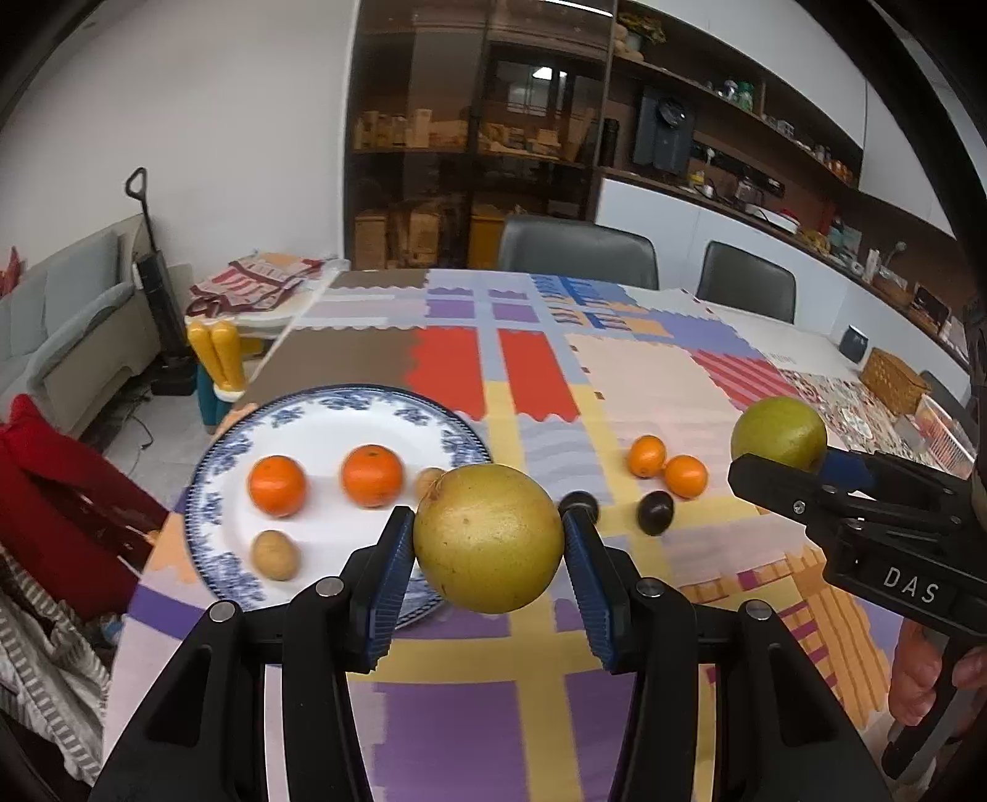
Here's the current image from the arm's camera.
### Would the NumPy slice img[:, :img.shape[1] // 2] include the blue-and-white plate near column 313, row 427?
yes

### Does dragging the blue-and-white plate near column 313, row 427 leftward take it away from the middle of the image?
yes

